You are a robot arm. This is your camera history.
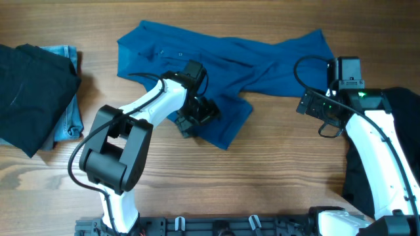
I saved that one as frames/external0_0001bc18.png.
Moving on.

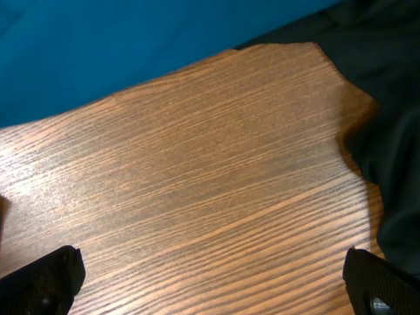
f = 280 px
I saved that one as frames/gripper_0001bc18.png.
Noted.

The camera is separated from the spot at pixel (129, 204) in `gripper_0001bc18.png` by 23.2 cm.
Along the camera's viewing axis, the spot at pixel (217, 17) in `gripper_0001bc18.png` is 21.6 cm out.
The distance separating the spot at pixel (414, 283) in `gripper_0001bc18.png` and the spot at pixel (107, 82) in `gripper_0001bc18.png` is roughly 22.0 cm.
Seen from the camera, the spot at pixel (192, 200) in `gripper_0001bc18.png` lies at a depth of 23.1 cm.
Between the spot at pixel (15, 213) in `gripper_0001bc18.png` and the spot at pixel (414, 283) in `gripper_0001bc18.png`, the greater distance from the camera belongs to the spot at pixel (15, 213) in `gripper_0001bc18.png`.
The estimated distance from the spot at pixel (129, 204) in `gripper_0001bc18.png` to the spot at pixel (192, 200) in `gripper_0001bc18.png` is 5.2 cm.
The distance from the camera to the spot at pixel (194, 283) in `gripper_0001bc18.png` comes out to 23.8 cm.
